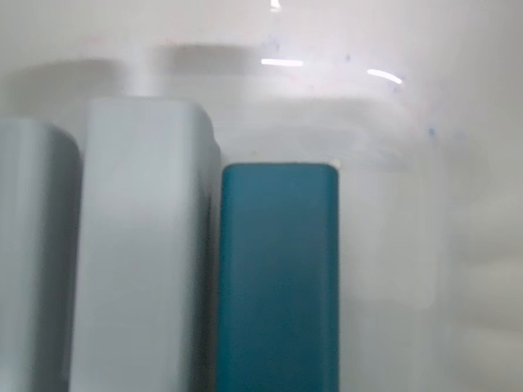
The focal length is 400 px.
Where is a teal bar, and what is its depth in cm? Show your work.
Location: (279, 254)
Endpoints: (216, 381), (338, 381)
Span in pixels = 338 - 216 = 122 px
Actual span ≈ 2.6 cm
Depth = focal length * actual span / span in pixels = 400 * 2.6 / 122 = 8.5 cm
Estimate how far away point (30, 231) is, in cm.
9.2
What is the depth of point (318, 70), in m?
0.120
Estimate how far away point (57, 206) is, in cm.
9.8
